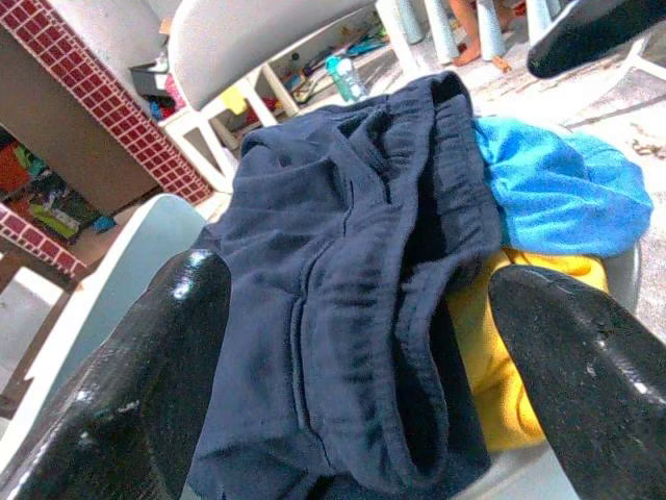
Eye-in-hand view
**Give me the range from the camera to the navy cloth at x=343, y=261. No need to be exact. Write numbers in words.**
Nineteen centimetres

**How far from the navy cloth at x=343, y=261 is pixel x=258, y=461? No need to be exact. Write numbers in words.**
Ten centimetres

**What depth would a depth sensor at the camera report for pixel x=28, y=415? No need to be exact. Write numbers in words.**
Twenty-seven centimetres

**Tell me the distance between the camera and pixel x=617, y=178. No need to be exact. Write numbers in words.**
Twenty-one centimetres

**Pixel x=195, y=69 — depth? No need to be exact. Write numbers in words.**
Eighty-four centimetres

